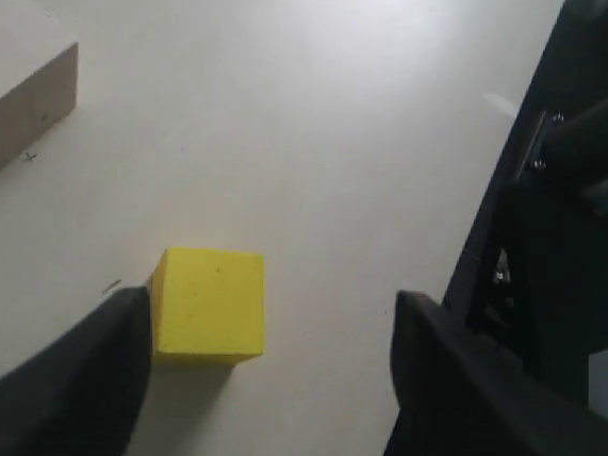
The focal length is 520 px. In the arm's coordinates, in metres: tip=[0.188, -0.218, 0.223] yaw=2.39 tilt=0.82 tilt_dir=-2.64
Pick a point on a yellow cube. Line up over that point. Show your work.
Yellow cube: pixel (207, 291)
Spot straight below the gripper: (149, 382)
Error right in the picture ≈ 0.020 m
Error up in the picture ≈ 0.046 m
Picture right, in the arm's axes = (cos(yaw), sin(yaw)) = (cos(2.39), sin(2.39)) = (-0.731, 0.683)
Picture up, in the arm's axes = (-sin(yaw), cos(yaw)) = (-0.683, -0.731)
Move = error right × picture right + error up × picture up = 0.020 × (-0.731, 0.683) + 0.046 × (-0.683, -0.731) = (-0.046, -0.020) m
Target = tip + move = (0.188, -0.218) + (-0.046, -0.020) = (0.142, -0.238) m
Distance to move = √((-0.046)² + (-0.020)²) = 0.050 m
Lined up before the move (within 0.02 m)? 0.050 ≥ 0.02, so no
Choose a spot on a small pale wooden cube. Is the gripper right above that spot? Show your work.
Small pale wooden cube: pixel (5, 58)
Spot straight below the gripper: (149, 382)
Error right in the picture ≈ -0.107 m
Error up in the picture ≈ 0.168 m
Picture right, in the arm's axes = (cos(yaw), sin(yaw)) = (cos(2.39), sin(2.39)) = (-0.731, 0.683)
Picture up, in the arm's axes = (-sin(yaw), cos(yaw)) = (-0.683, -0.731)
Move = error right × picture right + error up × picture up = -0.107 × (-0.731, 0.683) + 0.168 × (-0.683, -0.731) = (-0.037, -0.196) m
Target = tip + move = (0.188, -0.218) + (-0.037, -0.196) = (0.151, -0.414) m
Distance to move = √((-0.037)² + (-0.196)²) = 0.199 m
Lined up (within 0.02 m)? 0.199 ≥ 0.02, so no
